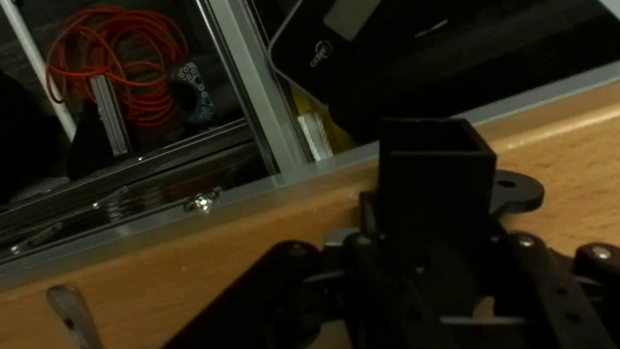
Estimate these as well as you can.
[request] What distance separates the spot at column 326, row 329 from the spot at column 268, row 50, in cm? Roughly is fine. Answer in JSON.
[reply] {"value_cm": 17}
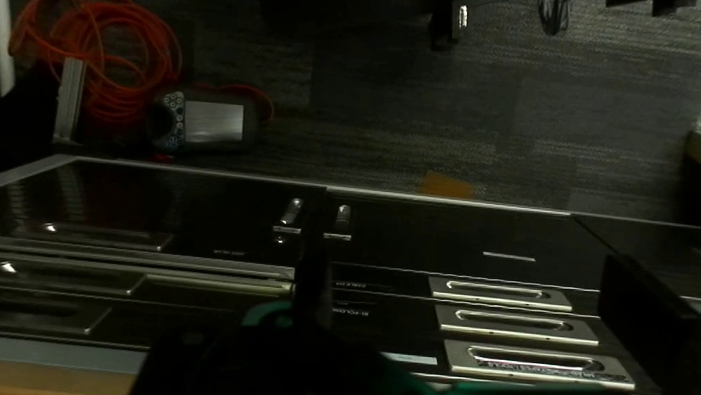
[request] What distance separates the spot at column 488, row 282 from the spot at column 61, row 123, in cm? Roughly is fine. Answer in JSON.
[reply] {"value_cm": 109}
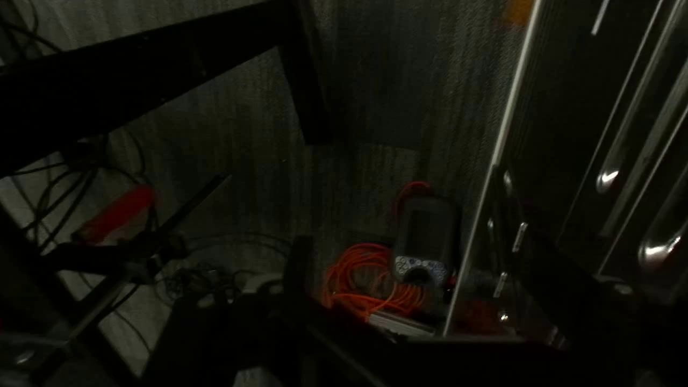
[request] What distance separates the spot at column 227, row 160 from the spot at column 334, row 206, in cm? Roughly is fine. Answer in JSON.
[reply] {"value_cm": 36}
